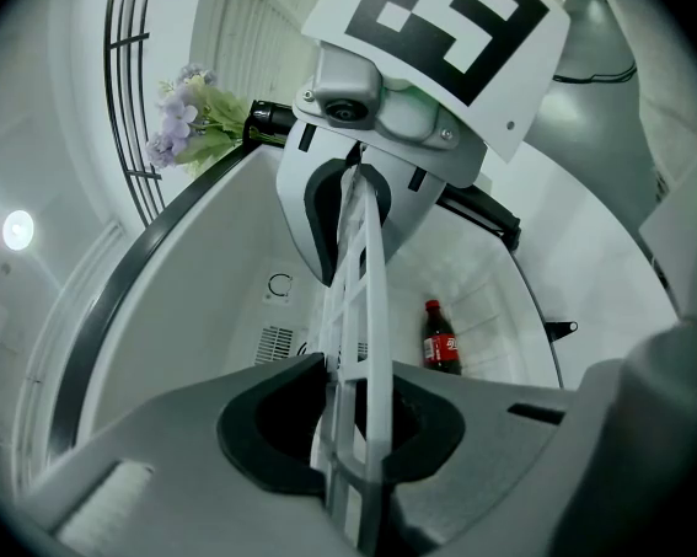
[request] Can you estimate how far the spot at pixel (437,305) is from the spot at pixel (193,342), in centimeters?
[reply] Approximately 40.6 centimeters
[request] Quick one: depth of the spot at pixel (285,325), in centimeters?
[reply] Approximately 29.3 centimeters
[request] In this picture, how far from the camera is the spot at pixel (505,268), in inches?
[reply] Approximately 10.6 inches
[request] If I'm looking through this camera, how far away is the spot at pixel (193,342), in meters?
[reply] Approximately 0.132 meters
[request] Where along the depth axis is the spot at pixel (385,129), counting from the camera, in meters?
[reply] Approximately 0.072 meters
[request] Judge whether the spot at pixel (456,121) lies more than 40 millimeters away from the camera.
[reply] Yes
